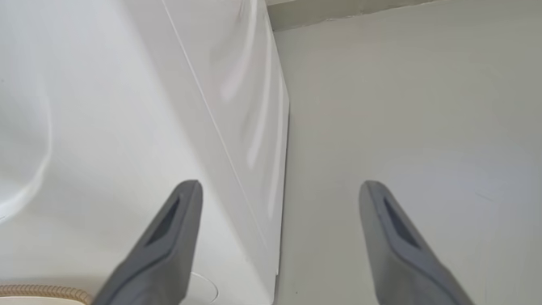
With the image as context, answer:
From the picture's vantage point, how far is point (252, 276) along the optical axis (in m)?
0.421

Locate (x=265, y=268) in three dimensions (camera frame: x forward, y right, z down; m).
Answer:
(0.449, -0.006, 0.128)

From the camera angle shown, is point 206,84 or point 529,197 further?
point 529,197

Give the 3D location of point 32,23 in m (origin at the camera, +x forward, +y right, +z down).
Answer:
(0.230, -0.142, -0.077)

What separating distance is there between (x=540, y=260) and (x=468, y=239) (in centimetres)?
7.7

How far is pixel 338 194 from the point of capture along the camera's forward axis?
58.9 cm

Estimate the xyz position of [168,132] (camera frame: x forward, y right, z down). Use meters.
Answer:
(0.283, -0.072, -0.015)

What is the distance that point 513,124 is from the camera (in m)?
0.597

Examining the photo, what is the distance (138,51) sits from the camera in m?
0.238

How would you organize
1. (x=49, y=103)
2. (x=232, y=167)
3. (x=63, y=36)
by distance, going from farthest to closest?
(x=232, y=167)
(x=49, y=103)
(x=63, y=36)

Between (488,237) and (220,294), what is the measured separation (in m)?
0.326

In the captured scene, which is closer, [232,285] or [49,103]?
[49,103]

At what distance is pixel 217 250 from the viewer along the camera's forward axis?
38.9cm

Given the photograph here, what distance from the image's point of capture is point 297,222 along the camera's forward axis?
571mm

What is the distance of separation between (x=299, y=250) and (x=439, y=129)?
29.5 centimetres

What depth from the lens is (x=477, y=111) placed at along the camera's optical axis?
0.634m

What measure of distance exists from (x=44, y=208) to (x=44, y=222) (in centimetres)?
2.3

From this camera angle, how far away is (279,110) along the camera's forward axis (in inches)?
24.55

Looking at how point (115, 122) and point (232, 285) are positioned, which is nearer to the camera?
point (115, 122)

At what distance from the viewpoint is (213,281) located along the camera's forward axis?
0.434 metres

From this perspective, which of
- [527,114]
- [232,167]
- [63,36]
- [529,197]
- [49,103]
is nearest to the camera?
[63,36]

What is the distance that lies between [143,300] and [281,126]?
22.12 inches

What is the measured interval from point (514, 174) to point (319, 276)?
298 mm
